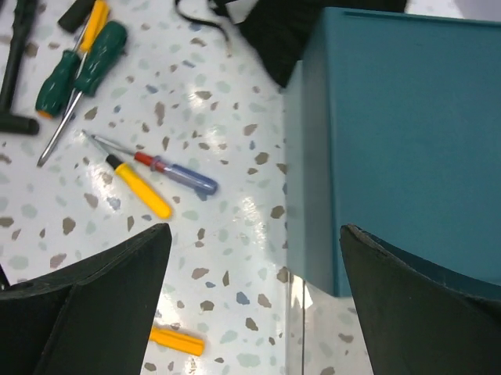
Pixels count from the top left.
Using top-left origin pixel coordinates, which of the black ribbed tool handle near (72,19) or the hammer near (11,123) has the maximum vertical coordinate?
the hammer
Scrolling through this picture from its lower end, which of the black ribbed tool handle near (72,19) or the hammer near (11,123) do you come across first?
the hammer
